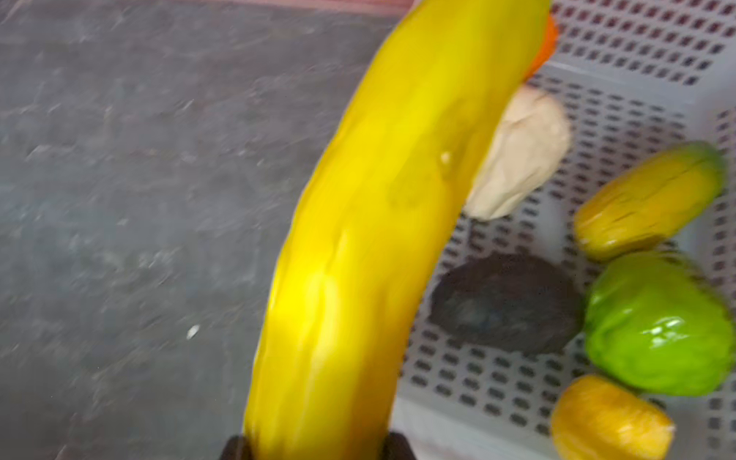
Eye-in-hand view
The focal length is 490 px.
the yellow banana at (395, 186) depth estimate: 7.8 cm
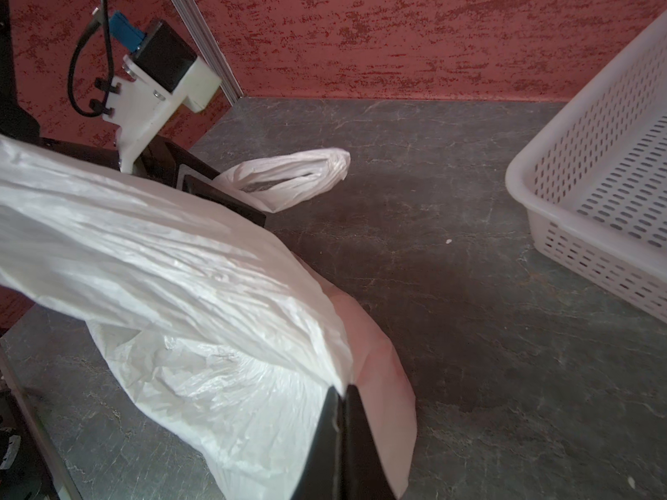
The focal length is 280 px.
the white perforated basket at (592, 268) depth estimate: 25.2 cm
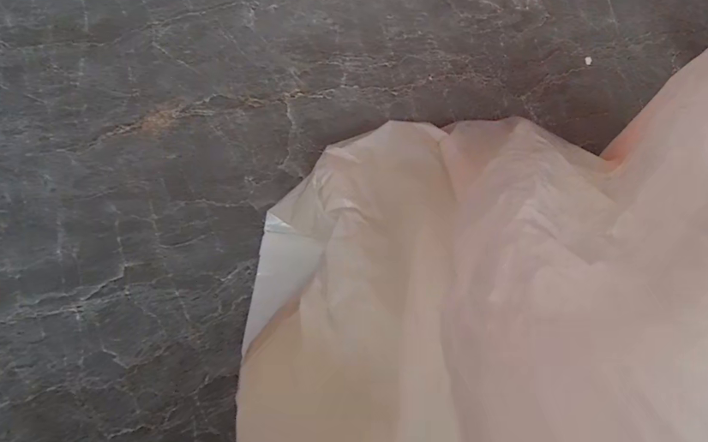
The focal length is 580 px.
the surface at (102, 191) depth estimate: 30.1 cm
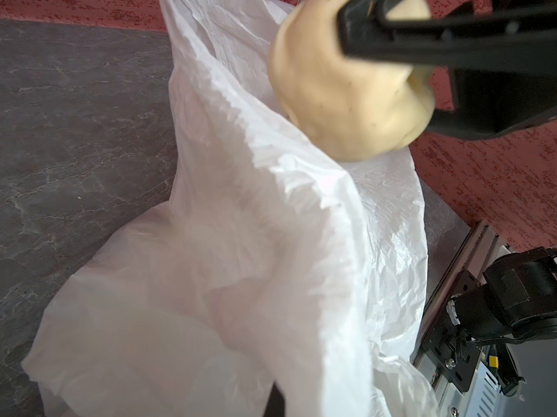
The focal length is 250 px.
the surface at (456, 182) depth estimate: 59.1 cm
